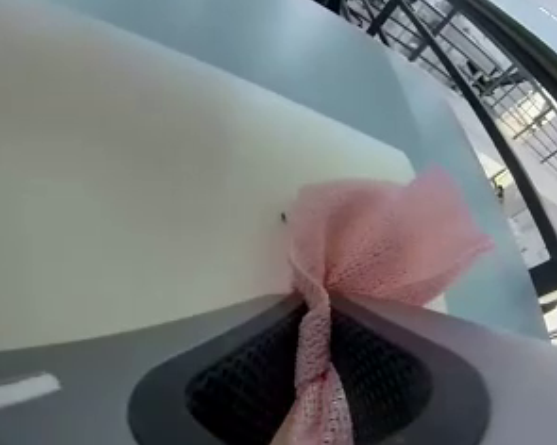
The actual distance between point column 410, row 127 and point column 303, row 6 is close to 32.8 cm.
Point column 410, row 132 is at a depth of 39.5 cm.
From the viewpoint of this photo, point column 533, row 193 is 46.2 cm away.
